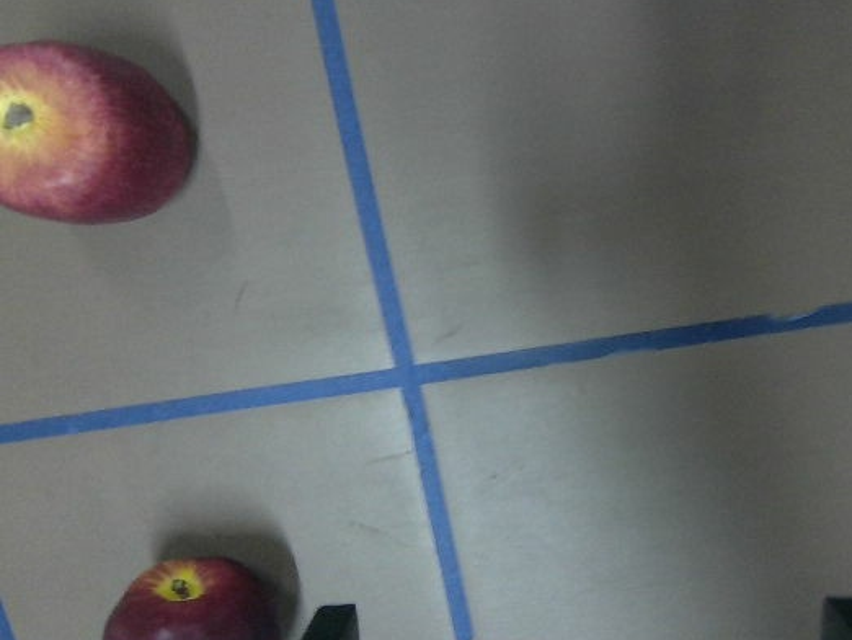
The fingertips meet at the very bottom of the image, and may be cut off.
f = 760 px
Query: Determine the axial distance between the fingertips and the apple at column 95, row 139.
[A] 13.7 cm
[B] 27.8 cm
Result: [A] 13.7 cm
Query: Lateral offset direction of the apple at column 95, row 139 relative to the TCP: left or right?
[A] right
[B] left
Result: [B] left
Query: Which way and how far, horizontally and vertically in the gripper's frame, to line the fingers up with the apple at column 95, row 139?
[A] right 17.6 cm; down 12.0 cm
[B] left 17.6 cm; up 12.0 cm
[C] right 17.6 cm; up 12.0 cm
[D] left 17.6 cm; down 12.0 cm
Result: [B] left 17.6 cm; up 12.0 cm
